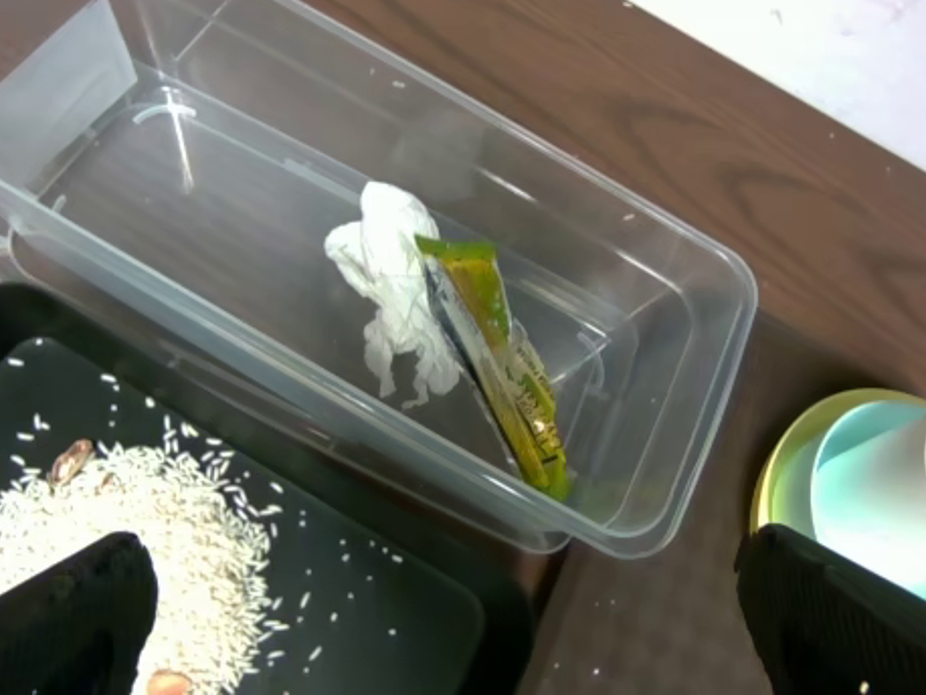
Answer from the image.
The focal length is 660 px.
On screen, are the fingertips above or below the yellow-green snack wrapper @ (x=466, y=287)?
below
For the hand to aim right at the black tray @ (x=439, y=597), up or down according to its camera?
down
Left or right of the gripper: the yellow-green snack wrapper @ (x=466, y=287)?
right
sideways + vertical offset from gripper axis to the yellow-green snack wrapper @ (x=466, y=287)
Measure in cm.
right: 1, down: 4
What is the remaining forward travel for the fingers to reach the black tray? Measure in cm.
14
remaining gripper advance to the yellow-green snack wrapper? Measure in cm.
21
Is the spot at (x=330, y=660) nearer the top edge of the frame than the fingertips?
no
